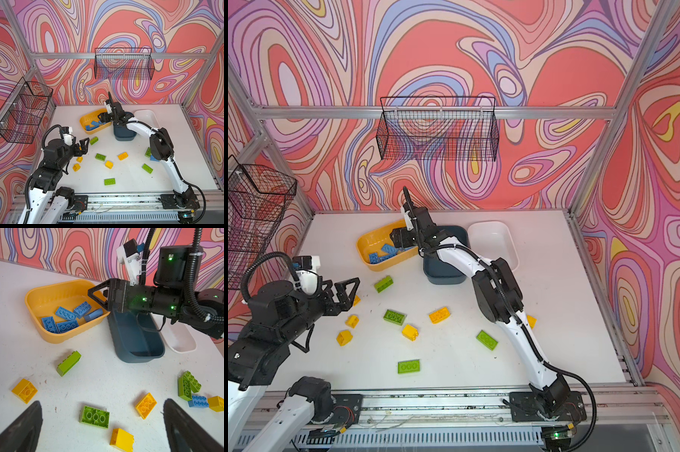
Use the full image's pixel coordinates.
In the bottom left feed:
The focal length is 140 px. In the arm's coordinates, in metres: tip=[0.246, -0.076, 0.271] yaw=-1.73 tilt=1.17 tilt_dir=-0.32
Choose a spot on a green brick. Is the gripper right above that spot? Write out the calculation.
Green brick: at (95, 417)
Spot straight below the gripper: (53, 437)
Error right in the image ~ 0.085 m
Error up in the image ~ 0.036 m
Image right, in the arm's axes = (cos(yaw), sin(yaw)) = (cos(-1.73), sin(-1.73)) = (-0.159, -0.987)
Image up, in the arm's axes = (-sin(yaw), cos(yaw)) = (0.987, -0.159)
Move = error right * image right + error up * image up = 0.085 * (-0.159, -0.987) + 0.036 * (0.987, -0.159) = (0.022, -0.090) m
New position = tip + move = (0.246, -0.076) + (0.022, -0.090) = (0.268, -0.166) m
Distance to move = sqrt(0.022**2 + (-0.090)**2) = 0.093 m
Lined up (within 0.02 m)? 0.093 >= 0.02, so no
